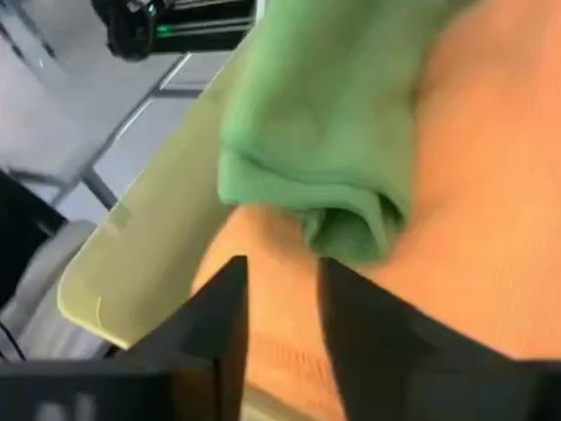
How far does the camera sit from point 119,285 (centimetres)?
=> Maybe 16.5 centimetres.
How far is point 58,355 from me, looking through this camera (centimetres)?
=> Around 49.0 centimetres.
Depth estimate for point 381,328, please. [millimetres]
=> Approximately 69 millimetres.
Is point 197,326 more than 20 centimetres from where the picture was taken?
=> No.
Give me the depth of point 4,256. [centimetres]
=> Approximately 55.5 centimetres.
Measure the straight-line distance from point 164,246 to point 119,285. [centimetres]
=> ~2.7 centimetres
